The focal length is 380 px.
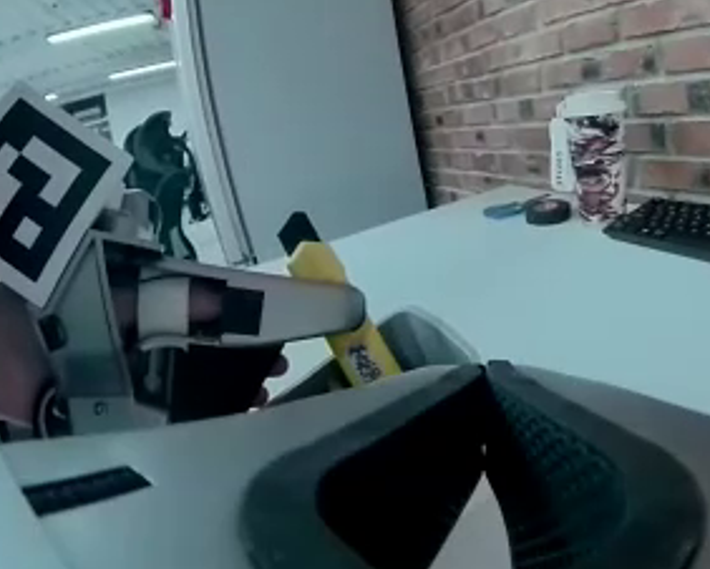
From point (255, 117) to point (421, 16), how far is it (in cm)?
49.6

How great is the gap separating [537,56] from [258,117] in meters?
0.623

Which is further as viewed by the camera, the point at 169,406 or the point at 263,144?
the point at 263,144

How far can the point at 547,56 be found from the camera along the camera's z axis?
1.671 ft

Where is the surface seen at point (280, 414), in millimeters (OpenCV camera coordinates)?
(-16, 28, 88)

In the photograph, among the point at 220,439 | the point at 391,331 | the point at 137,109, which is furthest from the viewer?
the point at 137,109

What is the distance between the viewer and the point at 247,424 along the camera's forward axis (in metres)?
0.083

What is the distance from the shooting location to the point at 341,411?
0.087m

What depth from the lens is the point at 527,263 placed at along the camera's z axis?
41.7 centimetres

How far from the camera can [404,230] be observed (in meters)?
0.661

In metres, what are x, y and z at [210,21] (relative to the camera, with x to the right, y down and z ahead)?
(-0.358, -0.540, 0.733)

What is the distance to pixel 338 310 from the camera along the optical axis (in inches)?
7.71

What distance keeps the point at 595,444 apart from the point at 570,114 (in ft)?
1.485

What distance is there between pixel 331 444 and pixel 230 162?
87.9 cm

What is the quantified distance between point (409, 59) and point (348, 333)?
101.3 centimetres

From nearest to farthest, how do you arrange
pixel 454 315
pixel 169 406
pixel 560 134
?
pixel 169 406 → pixel 454 315 → pixel 560 134

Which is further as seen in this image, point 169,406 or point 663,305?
point 663,305

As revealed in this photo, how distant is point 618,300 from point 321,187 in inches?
30.02

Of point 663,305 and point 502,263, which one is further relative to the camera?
point 502,263

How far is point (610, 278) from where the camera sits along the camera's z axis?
1.080 ft

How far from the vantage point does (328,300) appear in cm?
19.3

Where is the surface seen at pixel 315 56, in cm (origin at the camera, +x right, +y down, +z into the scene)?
(-12.2, -52.5, 82.5)

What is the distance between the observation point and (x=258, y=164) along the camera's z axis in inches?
34.48
